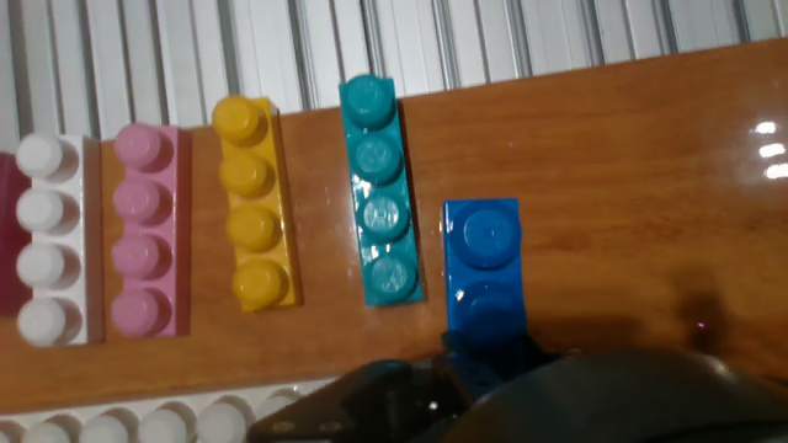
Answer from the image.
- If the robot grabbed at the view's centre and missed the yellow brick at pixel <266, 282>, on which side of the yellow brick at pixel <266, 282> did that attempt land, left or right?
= right
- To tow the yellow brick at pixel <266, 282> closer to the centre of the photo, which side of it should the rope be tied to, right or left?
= right
